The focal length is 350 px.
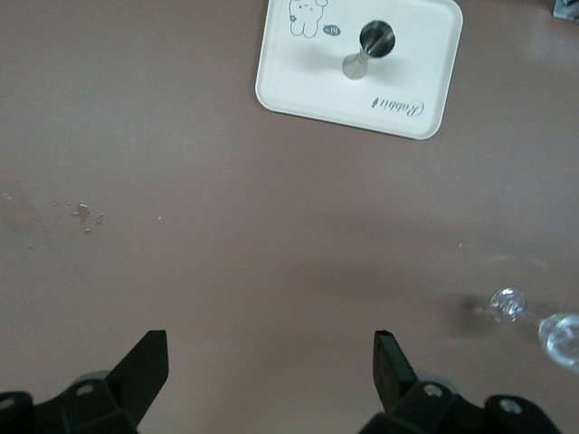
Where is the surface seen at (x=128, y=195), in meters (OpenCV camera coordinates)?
(-0.264, -0.041, 0.561)

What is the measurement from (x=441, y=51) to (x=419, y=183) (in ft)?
0.705

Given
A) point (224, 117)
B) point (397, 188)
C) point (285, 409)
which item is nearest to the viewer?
point (224, 117)

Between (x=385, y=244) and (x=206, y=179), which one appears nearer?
(x=206, y=179)

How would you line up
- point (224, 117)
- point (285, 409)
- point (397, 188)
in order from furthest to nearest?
point (285, 409), point (397, 188), point (224, 117)

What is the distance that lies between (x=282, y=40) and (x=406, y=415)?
1.846 ft

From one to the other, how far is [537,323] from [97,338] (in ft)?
2.608

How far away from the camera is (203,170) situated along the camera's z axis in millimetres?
564

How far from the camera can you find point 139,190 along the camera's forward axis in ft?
1.840

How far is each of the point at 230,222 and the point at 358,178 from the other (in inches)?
8.88

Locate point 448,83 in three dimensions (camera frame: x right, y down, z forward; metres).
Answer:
(0.256, -0.226, 0.572)

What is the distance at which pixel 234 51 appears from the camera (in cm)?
54.1

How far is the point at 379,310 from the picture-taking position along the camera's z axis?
0.623 meters

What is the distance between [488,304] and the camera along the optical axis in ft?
2.094

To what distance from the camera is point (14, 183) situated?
1.787ft

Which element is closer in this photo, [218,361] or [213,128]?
[213,128]

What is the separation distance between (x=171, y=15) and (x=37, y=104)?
9.65 inches

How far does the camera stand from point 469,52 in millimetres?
568

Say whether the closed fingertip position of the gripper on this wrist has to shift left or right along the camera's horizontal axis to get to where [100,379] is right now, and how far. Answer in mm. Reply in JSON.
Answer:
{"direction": "left", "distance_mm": 53}

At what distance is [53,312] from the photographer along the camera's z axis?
0.579m

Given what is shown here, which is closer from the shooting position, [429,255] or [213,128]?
[213,128]

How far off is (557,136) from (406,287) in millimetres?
370

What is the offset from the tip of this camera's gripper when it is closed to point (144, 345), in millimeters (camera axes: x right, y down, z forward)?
(-47, -14, -29)

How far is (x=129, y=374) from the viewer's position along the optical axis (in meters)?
0.118

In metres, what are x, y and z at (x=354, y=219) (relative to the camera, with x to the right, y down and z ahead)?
(0.105, -0.003, 0.595)

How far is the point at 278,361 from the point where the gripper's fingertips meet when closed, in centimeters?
49.4

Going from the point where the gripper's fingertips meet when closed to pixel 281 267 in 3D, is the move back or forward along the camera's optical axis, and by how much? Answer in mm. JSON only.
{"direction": "forward", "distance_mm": 433}
